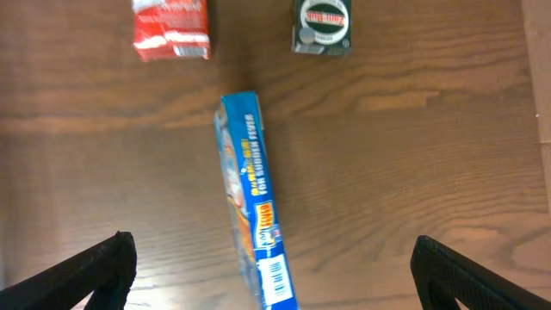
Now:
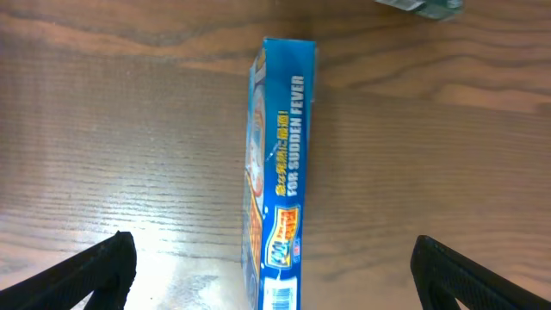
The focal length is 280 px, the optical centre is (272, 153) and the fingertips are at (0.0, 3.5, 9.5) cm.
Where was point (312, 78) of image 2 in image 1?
[258, 114]
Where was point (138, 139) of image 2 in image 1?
[135, 192]
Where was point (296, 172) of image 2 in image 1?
[263, 177]
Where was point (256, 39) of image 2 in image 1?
[214, 96]
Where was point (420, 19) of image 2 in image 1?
[328, 57]
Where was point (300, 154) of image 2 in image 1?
[262, 165]
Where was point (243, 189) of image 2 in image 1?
[228, 212]
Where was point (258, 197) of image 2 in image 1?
[241, 207]
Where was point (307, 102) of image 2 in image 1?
[259, 130]
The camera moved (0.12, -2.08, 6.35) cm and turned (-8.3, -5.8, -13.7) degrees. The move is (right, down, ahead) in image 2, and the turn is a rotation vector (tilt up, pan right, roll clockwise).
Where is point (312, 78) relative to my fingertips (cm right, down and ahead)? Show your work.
In image 1: (258, 114)
Lens distortion: small
Without the rotation = (258, 114) rotated by (8.3, 5.8, 13.7) degrees = (301, 73)
Shift in x = 301 - 312 = -11 px
Pixels from centre = 301 - 272 = 29 px
Depth = (focal length * move right - pixels from centre * move ahead) / shift = (280 * 0.12 - 29 * 6.35) / (-11) = (33.6 - 184.15) / (-11) = -150.55 / (-11) = 13.7 cm
Right of the camera = (x - centre x) * depth / focal length = (312 - 272) * 13.7 / 280 = 2.0 cm
Down from the camera = (y - centre y) * depth / focal length = (78 - 153) * 13.7 / 280 = -3.7 cm
Offset = (right, down, depth) - fingertips = (2.0, -3.7, 13.7) - (0.0, 3.5, 9.5) = (2.0, -7.2, 4.2) cm
Between the fingers? no
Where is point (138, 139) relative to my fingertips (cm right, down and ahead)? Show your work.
In image 1: (135, 192)
Lens distortion: small
Without the rotation = (135, 192) rotated by (8.3, 5.8, 13.7) degrees = (168, 122)
Shift in x = 168 - 138 = 30 px
Pixels from centre = 168 - 272 = -104 px
Depth = (focal length * move right - pixels from centre * move ahead) / shift = (280 * 0.12 - (-104) * 6.35) / 30 = (33.6 - (-660.4)) / 30 = 694 / 30 = 23.1 cm
Right of the camera ~ -11.2 cm
Down from the camera ~ -1.2 cm
Offset = (right, down, depth) - fingertips = (-11.2, -1.2, 23.1) - (0.0, 3.5, 9.5) = (-11.2, -4.7, 13.6) cm
Between the fingers? no
